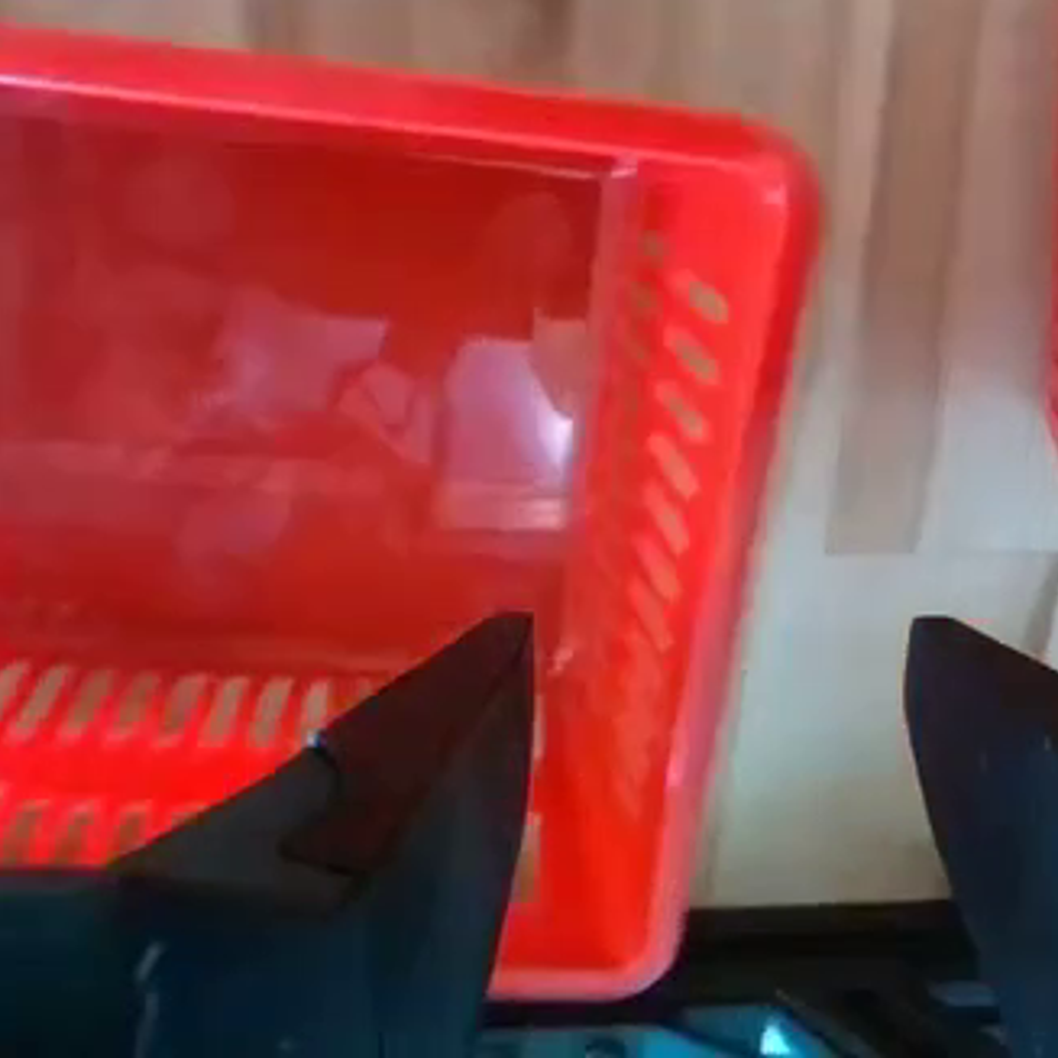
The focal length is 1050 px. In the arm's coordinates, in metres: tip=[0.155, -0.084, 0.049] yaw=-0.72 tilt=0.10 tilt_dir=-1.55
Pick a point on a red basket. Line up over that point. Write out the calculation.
Red basket: at (173, 367)
Spot straight below the gripper: (680, 432)
Gap right in the picture ≈ -0.078 m
Gap up in the picture ≈ 0.014 m
Picture right, in the arm's axes = (cos(yaw), sin(yaw)) = (cos(-0.72), sin(-0.72)) = (0.752, -0.659)
Picture up, in the arm's axes = (-sin(yaw), cos(yaw)) = (0.659, 0.752)
Move = gap right · picture right + gap up · picture up = -0.078 · (0.752, -0.659) + 0.014 · (0.659, 0.752) = (-0.049, 0.062) m
Target = tip + move = (0.155, -0.084) + (-0.049, 0.062) = (0.106, -0.022) m
Distance to move = √((-0.049)² + 0.062²) = 0.079 m
Lined up already (within 0.02 m)? 0.079 ≥ 0.02, so no
